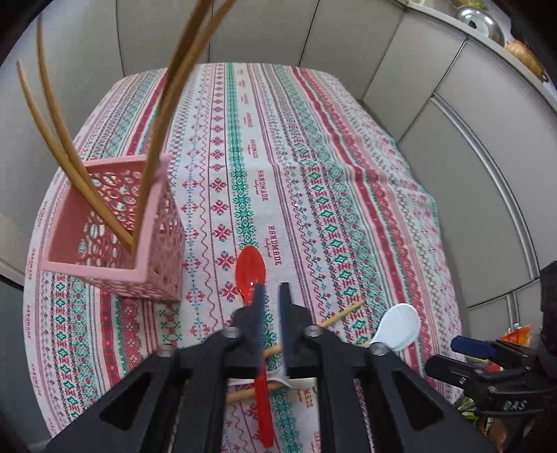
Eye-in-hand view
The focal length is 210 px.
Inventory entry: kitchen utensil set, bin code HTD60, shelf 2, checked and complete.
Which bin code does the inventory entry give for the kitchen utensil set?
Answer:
HTD60
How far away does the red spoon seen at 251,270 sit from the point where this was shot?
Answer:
19.1 cm
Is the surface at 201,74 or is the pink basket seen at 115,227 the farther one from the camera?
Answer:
The surface at 201,74
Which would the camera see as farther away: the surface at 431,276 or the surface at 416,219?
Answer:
The surface at 416,219
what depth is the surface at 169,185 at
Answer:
13.0 cm
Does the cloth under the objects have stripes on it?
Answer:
Yes, it does
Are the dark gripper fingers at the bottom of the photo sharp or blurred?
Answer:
Blurred
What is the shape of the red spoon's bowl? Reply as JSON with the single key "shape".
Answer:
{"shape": "oval"}
